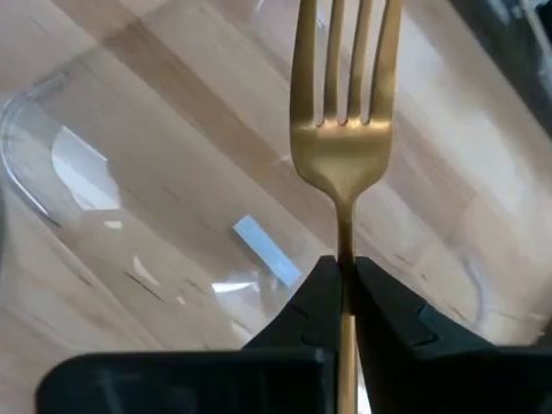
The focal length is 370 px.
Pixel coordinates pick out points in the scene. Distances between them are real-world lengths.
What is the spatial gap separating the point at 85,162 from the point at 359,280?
125mm

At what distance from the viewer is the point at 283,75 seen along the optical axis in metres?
0.17

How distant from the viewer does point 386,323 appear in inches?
2.59

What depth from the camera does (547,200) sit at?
0.21 metres

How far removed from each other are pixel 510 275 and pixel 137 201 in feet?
0.68

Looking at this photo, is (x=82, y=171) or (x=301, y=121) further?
(x=82, y=171)

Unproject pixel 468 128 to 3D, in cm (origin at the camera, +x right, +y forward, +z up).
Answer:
(10.7, 19.7, 4.4)

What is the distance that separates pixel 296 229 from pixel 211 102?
69mm

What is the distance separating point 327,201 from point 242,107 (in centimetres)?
6.0

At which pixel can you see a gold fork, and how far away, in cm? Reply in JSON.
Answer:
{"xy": [340, 127], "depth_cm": 9.7}

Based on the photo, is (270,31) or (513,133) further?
(513,133)

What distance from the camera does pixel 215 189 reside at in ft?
0.56

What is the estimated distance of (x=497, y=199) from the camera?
205mm

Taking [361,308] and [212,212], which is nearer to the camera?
[361,308]

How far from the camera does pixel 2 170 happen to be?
0.15m

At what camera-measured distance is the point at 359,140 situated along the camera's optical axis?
0.10m

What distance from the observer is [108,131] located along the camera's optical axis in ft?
0.52

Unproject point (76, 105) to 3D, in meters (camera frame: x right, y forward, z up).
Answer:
(-0.079, 0.156, 0.040)
